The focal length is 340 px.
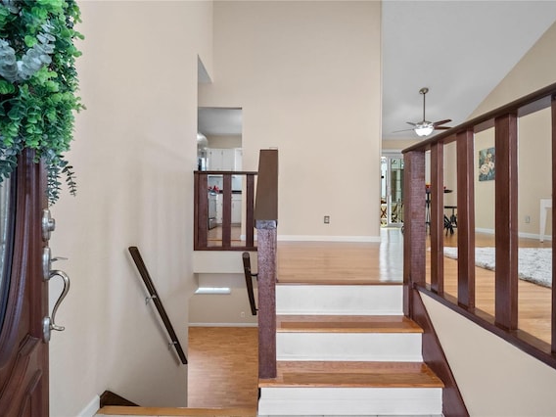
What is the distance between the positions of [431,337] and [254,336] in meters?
5.25

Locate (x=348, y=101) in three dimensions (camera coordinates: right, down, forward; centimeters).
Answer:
(107, -162, 510)

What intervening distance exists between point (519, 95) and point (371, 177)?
3.11 m

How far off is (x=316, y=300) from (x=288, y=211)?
2.93 metres

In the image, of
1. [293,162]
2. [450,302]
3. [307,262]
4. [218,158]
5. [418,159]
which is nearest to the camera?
[450,302]

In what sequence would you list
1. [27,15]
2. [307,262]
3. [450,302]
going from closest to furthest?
1. [27,15]
2. [450,302]
3. [307,262]

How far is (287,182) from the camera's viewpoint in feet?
16.8

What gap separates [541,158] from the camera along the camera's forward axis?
207 inches

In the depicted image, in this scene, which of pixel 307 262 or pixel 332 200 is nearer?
pixel 307 262

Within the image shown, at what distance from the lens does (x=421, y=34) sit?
5.30 meters

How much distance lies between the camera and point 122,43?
87.3 inches

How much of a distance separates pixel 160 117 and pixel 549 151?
5.48 metres

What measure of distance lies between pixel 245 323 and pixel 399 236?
11.6 feet

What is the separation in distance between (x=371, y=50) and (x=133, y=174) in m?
4.21

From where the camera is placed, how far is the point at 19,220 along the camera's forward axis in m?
0.75

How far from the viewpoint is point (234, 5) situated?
5124mm

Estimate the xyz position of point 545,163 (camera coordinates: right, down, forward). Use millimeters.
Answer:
(4165, -692, 5188)

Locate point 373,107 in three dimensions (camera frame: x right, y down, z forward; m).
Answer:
(1.44, -1.53, 5.08)

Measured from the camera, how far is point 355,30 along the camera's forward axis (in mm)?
5106

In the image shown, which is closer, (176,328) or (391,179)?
(176,328)

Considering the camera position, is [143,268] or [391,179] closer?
[143,268]

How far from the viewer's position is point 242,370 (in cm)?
552

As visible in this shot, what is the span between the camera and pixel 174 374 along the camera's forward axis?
3.38 meters
